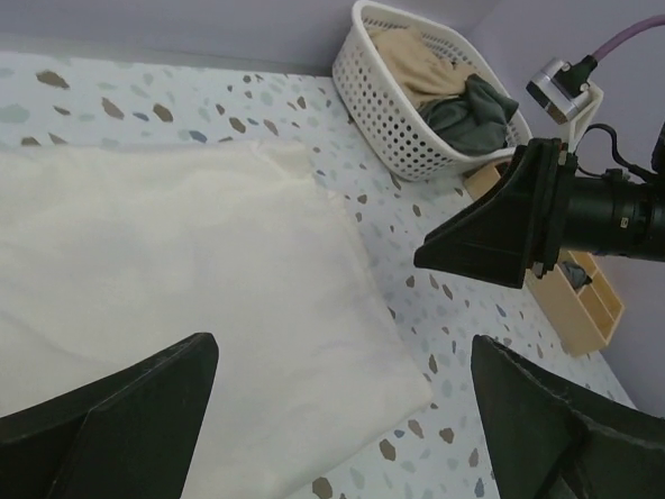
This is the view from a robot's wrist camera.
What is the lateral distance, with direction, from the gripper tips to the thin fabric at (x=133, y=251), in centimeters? left by 15.2
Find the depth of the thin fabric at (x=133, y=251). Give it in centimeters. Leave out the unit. 30.0
